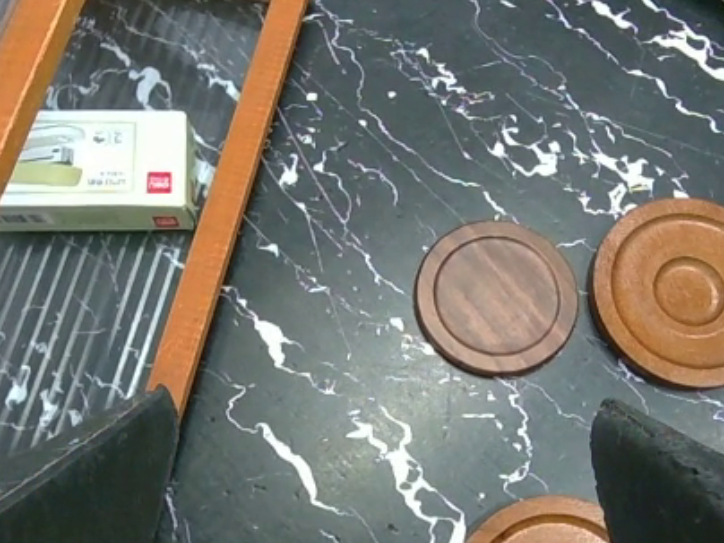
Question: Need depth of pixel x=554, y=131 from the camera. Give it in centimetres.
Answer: 42.8 cm.

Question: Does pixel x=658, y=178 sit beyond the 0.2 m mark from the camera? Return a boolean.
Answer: True

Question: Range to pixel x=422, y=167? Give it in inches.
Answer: 16.5 in.

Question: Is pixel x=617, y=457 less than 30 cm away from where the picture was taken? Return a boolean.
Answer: True

